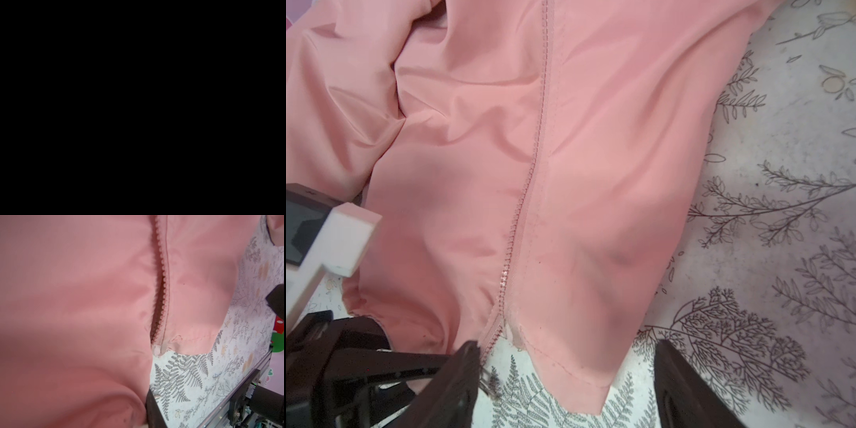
[INFO] fingertip offset to the zipper seen at x=520, y=220: Left: 2.8 centimeters, up: 0.1 centimeters and forward: 9.0 centimeters
